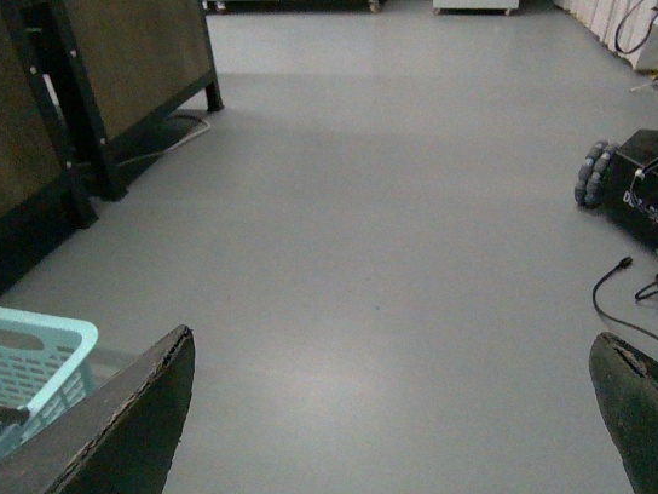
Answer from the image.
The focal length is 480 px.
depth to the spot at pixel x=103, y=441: 2.8 inches
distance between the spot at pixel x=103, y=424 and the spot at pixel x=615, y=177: 45.2 inches
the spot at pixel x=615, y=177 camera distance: 39.5 inches
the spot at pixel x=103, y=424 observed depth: 2.8 inches
